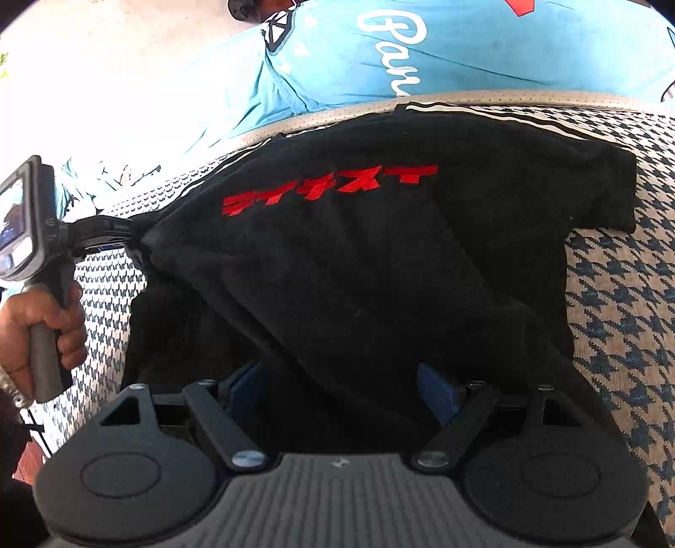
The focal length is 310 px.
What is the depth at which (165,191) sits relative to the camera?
448 millimetres

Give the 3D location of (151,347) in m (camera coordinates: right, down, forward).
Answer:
(-0.159, 0.046, 0.228)

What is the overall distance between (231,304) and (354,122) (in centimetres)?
23.4

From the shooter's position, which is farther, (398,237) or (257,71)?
(257,71)

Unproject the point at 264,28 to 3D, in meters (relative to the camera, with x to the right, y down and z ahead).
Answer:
(-0.109, -0.378, 0.319)

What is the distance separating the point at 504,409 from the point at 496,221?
15.2 centimetres

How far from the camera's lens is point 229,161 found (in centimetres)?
39.1

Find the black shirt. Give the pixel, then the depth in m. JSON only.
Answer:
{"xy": [380, 261], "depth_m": 0.206}

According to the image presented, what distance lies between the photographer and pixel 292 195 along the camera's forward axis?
0.923 feet

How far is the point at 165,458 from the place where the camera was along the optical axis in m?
0.051

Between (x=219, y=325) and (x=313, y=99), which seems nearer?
(x=219, y=325)

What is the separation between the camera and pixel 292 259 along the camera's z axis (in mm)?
231

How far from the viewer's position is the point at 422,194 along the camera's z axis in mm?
228

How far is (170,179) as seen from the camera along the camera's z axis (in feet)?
1.554

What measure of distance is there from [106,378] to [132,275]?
14.5 cm

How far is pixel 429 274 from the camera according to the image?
18.7 centimetres

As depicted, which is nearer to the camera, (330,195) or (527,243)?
(527,243)

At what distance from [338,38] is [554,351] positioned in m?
0.415
